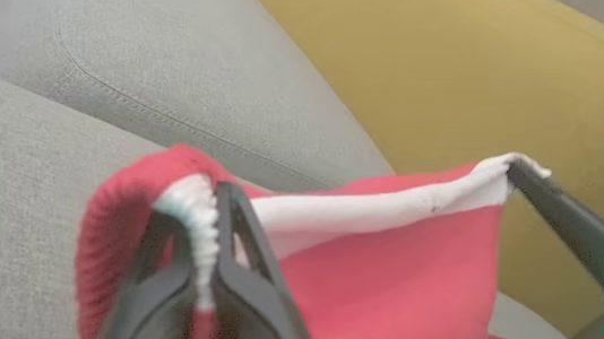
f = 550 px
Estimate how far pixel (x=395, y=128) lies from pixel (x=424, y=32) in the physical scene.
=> about 7.1 in
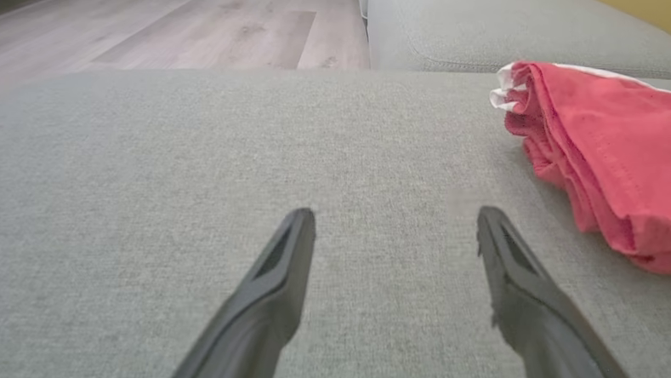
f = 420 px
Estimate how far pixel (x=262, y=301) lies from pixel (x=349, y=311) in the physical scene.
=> about 4.2 in
